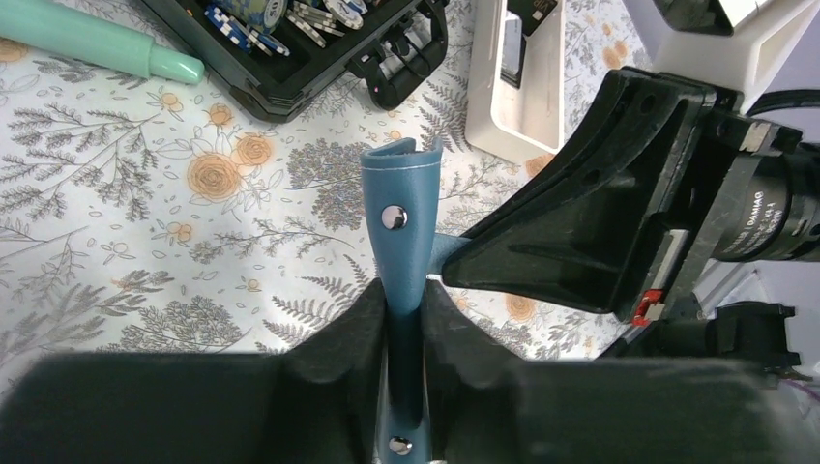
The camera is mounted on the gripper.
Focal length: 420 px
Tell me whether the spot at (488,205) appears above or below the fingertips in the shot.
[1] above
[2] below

1

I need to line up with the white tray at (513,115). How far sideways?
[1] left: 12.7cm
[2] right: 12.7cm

2

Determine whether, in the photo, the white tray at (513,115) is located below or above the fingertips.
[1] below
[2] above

2

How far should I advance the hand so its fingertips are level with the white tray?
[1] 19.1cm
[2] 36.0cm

2

